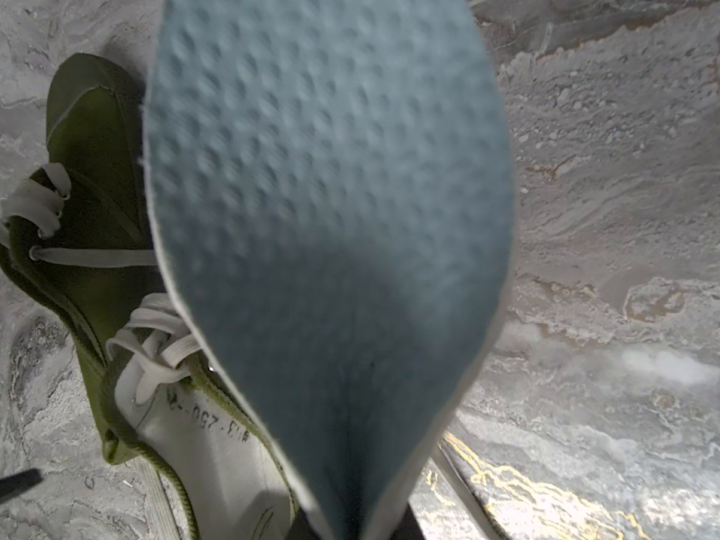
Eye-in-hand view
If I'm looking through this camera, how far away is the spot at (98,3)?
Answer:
31.9 centimeters, roughly.
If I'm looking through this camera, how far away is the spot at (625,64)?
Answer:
17.7 centimeters, roughly.
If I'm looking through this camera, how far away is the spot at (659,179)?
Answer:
17.1 centimeters, roughly.
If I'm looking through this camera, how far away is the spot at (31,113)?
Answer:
36.5 centimeters, roughly.
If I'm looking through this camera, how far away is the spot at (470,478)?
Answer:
20.3 centimeters, roughly.
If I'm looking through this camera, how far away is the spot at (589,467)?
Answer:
18.1 centimeters, roughly.
